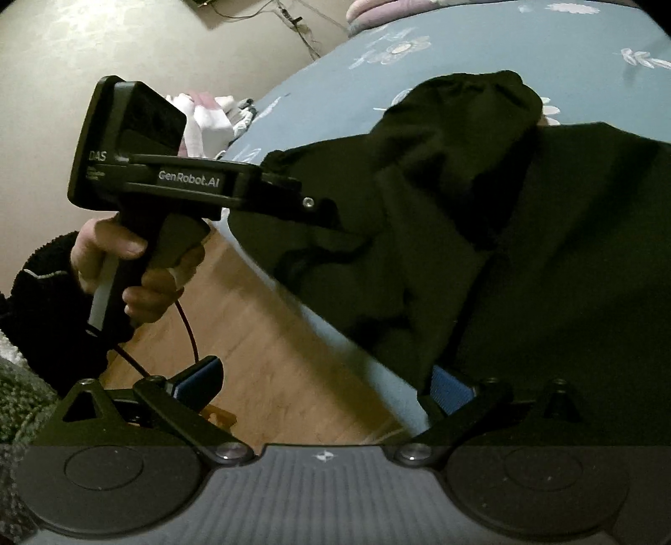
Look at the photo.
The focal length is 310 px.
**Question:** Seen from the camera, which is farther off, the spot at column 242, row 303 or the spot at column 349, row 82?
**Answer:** spot at column 242, row 303

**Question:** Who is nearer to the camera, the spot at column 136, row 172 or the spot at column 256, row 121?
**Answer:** spot at column 136, row 172

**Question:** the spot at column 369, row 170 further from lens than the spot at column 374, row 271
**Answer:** yes

